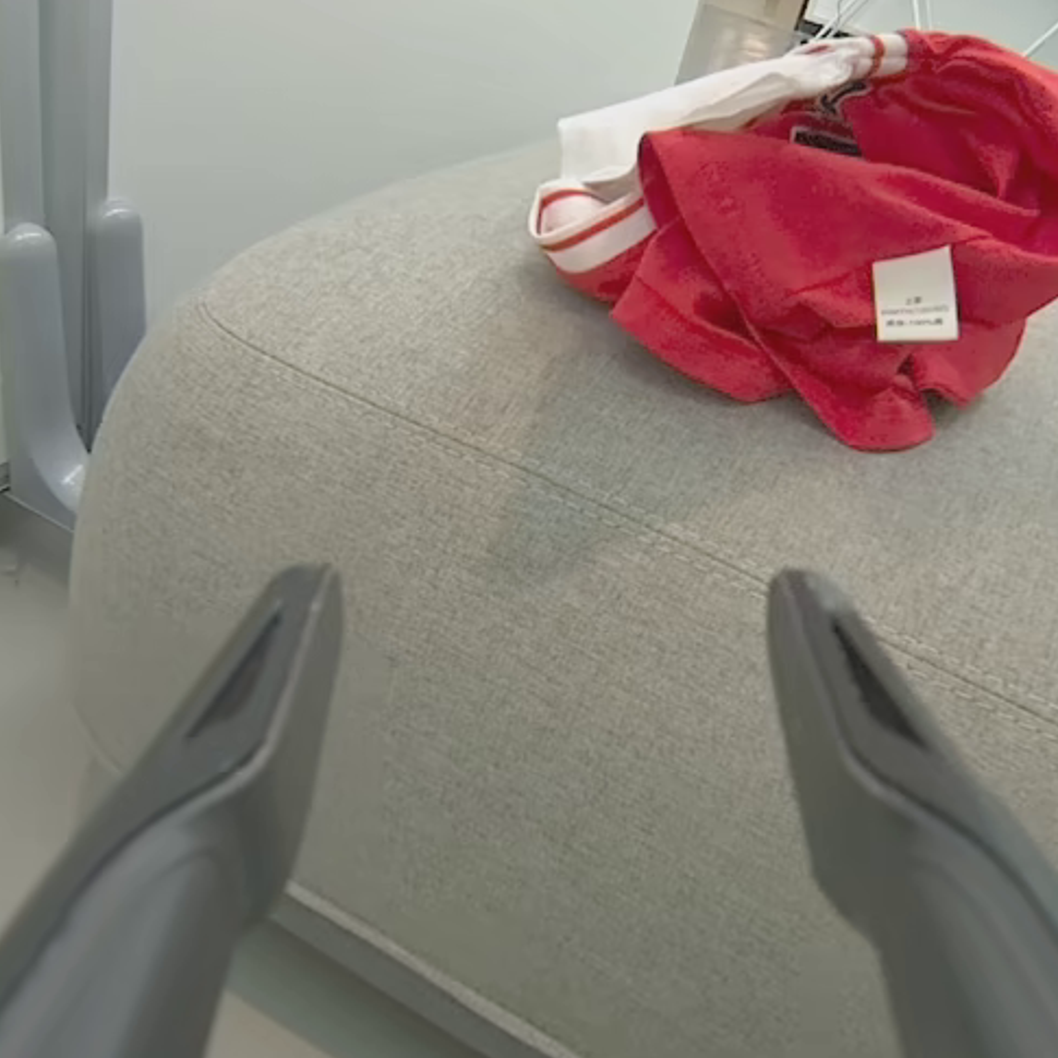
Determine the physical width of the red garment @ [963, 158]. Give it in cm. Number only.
15.3
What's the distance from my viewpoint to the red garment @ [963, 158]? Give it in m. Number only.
0.366
